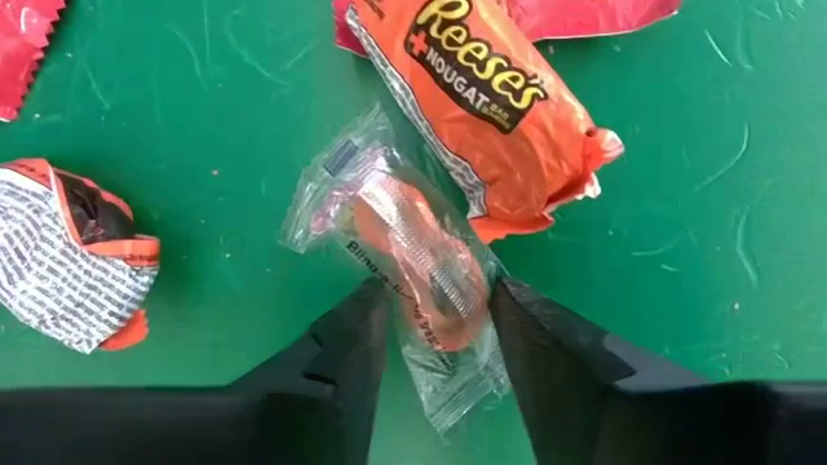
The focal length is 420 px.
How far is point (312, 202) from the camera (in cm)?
11.1
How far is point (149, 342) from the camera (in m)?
0.12
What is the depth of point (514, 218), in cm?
9.1
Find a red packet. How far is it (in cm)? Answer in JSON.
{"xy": [23, 44], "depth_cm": 12.1}
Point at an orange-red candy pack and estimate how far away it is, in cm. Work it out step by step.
Position in the image: (492, 107)
Edge pixels: (421, 131), (542, 56)
Span in pixels = sqrt((542 - 421)^2 + (131 - 56)^2) = 142 px
True span: about 2.9 cm
Depth = focal length * true span / span in pixels = 420 * 2.9 / 142 = 8.6 cm
